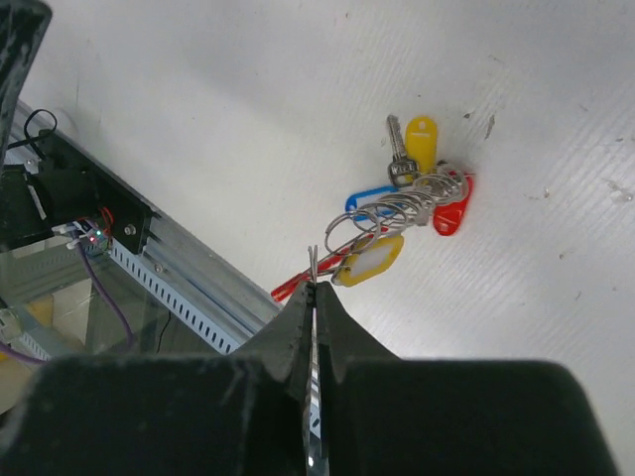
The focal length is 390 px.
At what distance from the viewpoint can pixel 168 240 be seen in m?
0.443

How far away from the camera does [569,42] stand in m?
0.217

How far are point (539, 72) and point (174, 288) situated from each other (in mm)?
418

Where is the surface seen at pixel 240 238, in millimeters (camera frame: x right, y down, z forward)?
(-78, -2, 384)

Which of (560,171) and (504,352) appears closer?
(560,171)

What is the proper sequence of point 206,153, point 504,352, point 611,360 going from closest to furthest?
point 611,360 → point 504,352 → point 206,153

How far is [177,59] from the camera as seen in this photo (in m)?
0.351

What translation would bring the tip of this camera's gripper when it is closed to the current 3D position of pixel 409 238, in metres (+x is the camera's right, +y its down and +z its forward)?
(0.071, -0.019, 0.150)

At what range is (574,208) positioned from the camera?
9.49 inches

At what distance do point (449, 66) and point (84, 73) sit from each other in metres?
0.386

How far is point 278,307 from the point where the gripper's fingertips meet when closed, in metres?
0.254

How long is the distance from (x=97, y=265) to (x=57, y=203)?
148 mm

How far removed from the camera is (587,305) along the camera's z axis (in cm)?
25.5

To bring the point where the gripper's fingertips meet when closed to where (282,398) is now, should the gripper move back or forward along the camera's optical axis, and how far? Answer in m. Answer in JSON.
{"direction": "back", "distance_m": 0.104}

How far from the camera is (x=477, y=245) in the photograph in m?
0.277

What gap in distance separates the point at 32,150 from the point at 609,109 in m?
0.613

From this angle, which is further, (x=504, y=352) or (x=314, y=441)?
(x=504, y=352)

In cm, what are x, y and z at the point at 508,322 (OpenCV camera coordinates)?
(14.0, 6.1, 28.4)

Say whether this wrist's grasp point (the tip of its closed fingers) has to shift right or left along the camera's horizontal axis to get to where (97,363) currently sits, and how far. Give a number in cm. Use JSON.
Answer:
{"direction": "left", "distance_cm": 1.8}

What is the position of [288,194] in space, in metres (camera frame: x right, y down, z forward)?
(-0.027, -0.040, 0.341)

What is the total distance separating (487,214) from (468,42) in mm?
112

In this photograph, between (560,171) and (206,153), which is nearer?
(560,171)

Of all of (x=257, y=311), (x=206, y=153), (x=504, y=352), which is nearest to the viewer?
(x=504, y=352)

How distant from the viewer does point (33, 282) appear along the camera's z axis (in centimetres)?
78.9

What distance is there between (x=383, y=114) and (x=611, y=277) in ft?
0.604

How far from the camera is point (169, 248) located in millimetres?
446

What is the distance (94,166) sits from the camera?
0.456 meters
